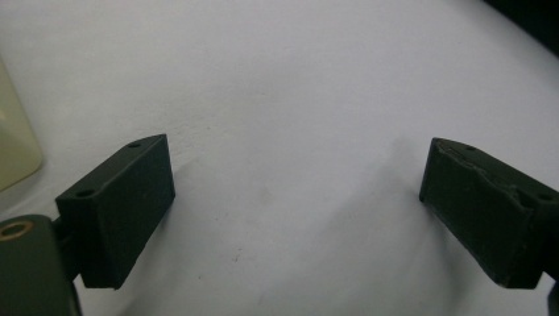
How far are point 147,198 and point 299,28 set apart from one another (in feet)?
0.356

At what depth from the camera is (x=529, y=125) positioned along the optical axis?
0.119m

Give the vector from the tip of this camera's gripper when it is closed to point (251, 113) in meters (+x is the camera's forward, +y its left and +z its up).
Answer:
(0.008, 0.016, 0.013)

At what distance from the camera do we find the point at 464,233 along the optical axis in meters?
0.076

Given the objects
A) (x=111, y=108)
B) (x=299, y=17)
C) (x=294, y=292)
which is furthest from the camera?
(x=299, y=17)

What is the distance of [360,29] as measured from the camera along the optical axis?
142 mm

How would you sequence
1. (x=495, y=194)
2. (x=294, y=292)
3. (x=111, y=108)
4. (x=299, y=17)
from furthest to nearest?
1. (x=299, y=17)
2. (x=111, y=108)
3. (x=294, y=292)
4. (x=495, y=194)

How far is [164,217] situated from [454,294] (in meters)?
0.095

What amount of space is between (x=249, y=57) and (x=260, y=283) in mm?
95

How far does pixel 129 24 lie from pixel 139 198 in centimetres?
10.5

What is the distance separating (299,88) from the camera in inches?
4.84

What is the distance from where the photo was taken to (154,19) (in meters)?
0.140

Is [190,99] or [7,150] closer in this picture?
[7,150]

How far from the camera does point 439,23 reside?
147mm

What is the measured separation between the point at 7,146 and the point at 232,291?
82mm

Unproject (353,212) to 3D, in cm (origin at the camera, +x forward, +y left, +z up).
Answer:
(9.8, -2.5, -1.9)

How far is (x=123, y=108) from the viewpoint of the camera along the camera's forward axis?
0.376 ft

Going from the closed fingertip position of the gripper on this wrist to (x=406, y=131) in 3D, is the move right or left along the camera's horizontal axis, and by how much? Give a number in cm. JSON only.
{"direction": "right", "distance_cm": 4.6}

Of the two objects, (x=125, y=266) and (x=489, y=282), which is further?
(x=489, y=282)

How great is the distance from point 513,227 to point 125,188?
0.287 feet

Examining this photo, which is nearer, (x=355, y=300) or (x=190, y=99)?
(x=355, y=300)

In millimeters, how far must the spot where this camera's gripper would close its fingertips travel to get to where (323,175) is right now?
16

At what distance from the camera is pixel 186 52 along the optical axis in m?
0.130

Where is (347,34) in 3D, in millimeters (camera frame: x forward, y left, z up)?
(140, -33, 61)

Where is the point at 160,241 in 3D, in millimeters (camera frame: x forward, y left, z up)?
(91, 38, -27)

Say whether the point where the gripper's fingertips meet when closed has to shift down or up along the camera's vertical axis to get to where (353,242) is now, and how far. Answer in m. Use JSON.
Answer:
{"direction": "down", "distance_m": 0.032}

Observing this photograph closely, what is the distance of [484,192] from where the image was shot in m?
0.069
